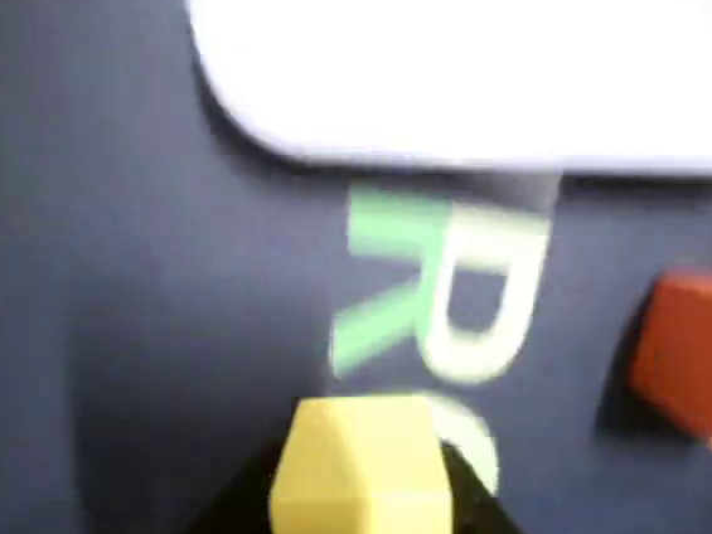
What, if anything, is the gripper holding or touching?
No gripper can be clearly made out, so it isn't possible to tell whether it is holding anything.
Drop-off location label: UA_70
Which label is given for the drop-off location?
UA_70
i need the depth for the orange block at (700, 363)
About 0.083m.
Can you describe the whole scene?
A dark bluish-grey surface fills most of the blurry view, with a sideways letter R in pale green and cream near the middle. A bright white object with a rounded corner runs along the top, and a yellow block-like object covers part of the lettering at the bottom. A red object is partly visible at the right edge.
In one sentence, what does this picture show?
It is a blurry close-up of a dark surface with pale green and cream lettering, a yellow block-like object, a red object and part of a white object with a rounded corner.
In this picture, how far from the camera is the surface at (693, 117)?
Roughly 0.083m from the viewpoint.
